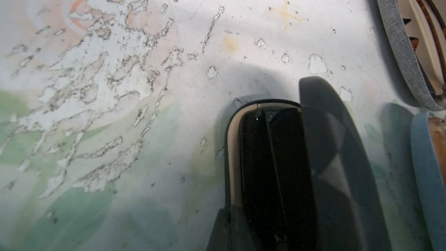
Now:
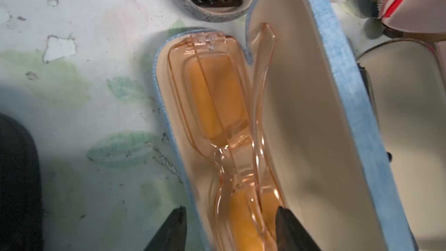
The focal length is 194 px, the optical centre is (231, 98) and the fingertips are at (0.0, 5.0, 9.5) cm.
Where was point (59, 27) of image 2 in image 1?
[345, 83]
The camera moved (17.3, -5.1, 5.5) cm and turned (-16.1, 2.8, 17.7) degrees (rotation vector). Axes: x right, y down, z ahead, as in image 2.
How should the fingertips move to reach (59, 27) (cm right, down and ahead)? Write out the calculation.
Same point in image 1: (345, 83)
Lens distortion: small
Corrected for the turn = (345, 83) rotated by (16.1, -2.8, -17.7) degrees = (323, -8)
Disparity in x = 323 - 59 = 264 px
Pixels from centre = 323 - 231 = 92 px
Depth = (focal length * move right - pixels from centre * move ahead) / disparity = (194 * 17.3 - 92 * 5.5) / 264 = (3356.2 - 506) / 264 = 2850.2 / 264 = 10.8 cm
Right of the camera ≈ -9.5 cm
Down from the camera ≈ -3.7 cm
Offset = (right, down, depth) - fingertips = (-9.5, -3.7, 10.8) - (0.0, 5.0, 9.5) = (-9.5, -8.7, 1.3) cm
Between the fingers? no
